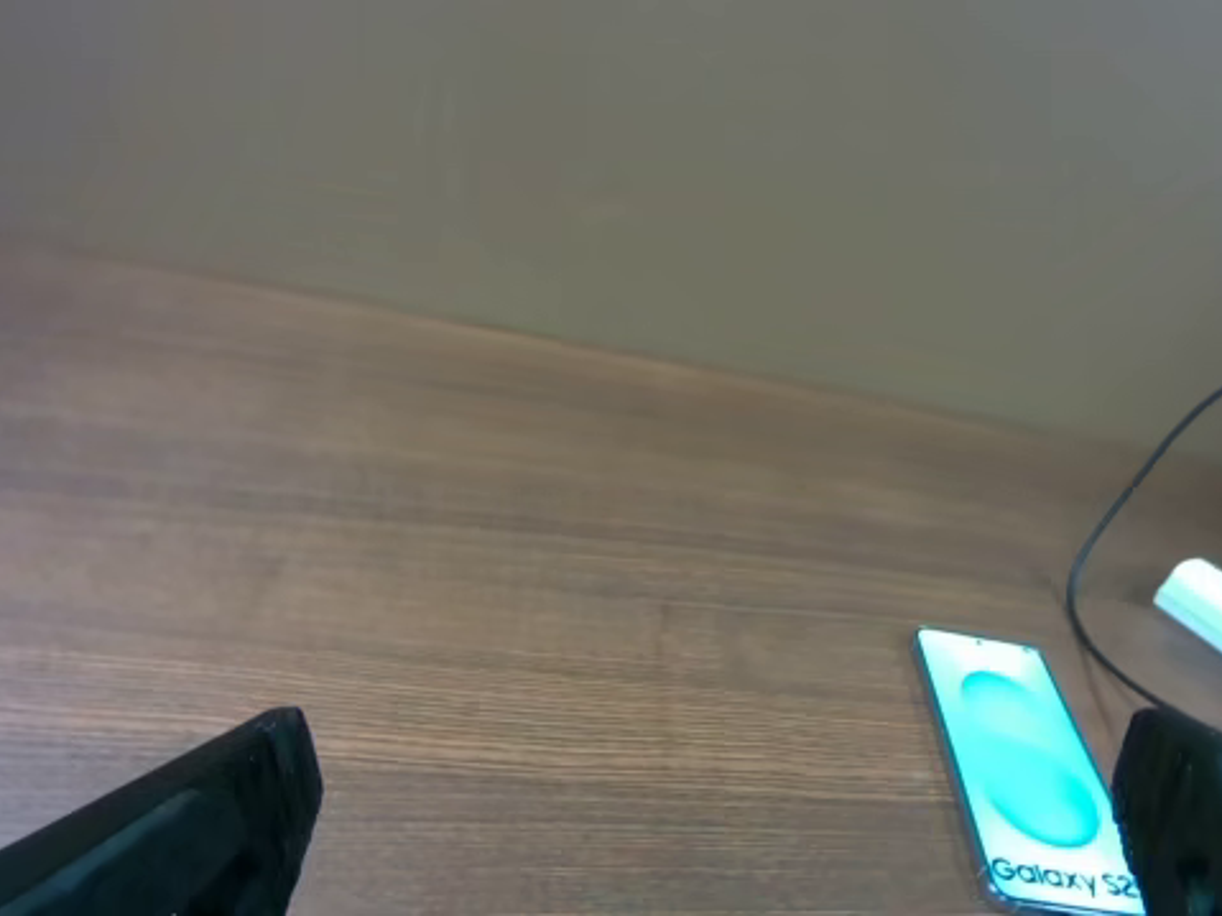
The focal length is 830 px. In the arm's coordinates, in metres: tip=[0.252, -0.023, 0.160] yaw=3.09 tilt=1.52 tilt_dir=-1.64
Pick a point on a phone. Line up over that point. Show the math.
Phone: pixel (1026, 779)
Spot straight below the gripper: below the picture
Offset right in the picture ≈ 0.179 m
Offset up in the picture ≈ 0.172 m
Picture right, in the arm's axes = (cos(yaw), sin(yaw)) = (cos(3.09), sin(3.09)) = (-0.999, 0.052)
Picture up, in the arm's axes = (-sin(yaw), cos(yaw)) = (-0.052, -0.999)
Move = offset right · picture right + offset up · picture up = 0.179 · (-0.999, 0.052) + 0.172 · (-0.052, -0.999) = (-0.188, -0.163) m
Goal = tip + move = (0.252, -0.023) + (-0.188, -0.163) = (0.064, -0.186) m
Length of the move = √((-0.188)² + (-0.163)²) = 0.249 m
Lined up before moving (within 0.02 m)? 0.249 ≥ 0.02, so no
